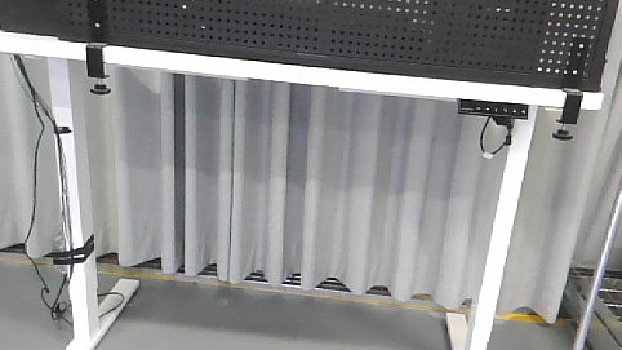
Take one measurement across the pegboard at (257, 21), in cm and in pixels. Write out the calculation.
Actual span ~ 98.1 cm
Opposite edges: (63, 21), (612, 21)
Span in pixels = 612 - 63 = 549 px
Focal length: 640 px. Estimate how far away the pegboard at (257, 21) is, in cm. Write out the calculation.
Depth = focal length * actual span / span in pixels = 640 * 98.1 / 549 = 114.4 cm
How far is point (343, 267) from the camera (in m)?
2.115
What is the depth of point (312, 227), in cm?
201.6
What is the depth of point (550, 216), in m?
2.005
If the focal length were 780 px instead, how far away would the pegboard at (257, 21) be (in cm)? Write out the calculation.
Depth = focal length * actual span / span in pixels = 780 * 98.1 / 549 = 139.4 cm
